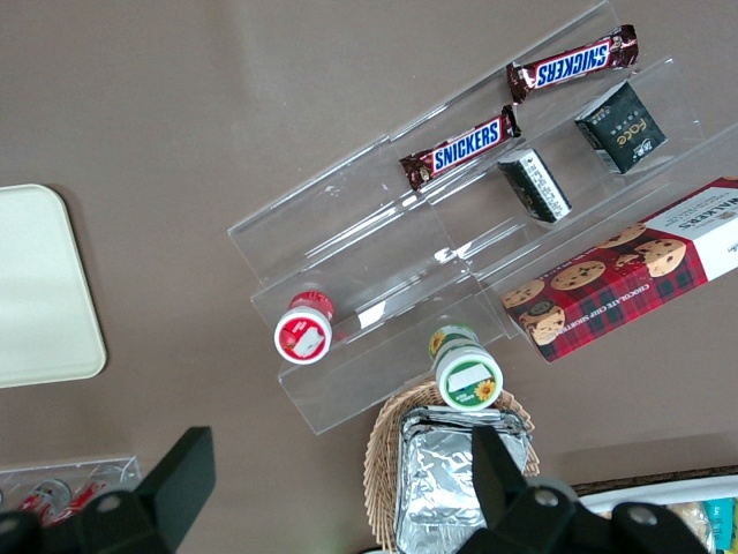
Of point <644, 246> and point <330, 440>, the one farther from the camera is point <330, 440>.
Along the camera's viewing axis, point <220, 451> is 0.652 m out.
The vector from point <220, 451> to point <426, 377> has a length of 0.320 m.
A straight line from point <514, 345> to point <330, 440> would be 0.283 m long.
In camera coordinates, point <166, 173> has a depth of 0.543 m.
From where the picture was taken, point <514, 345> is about 0.602 m away.
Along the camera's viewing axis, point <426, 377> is 0.564 m out.
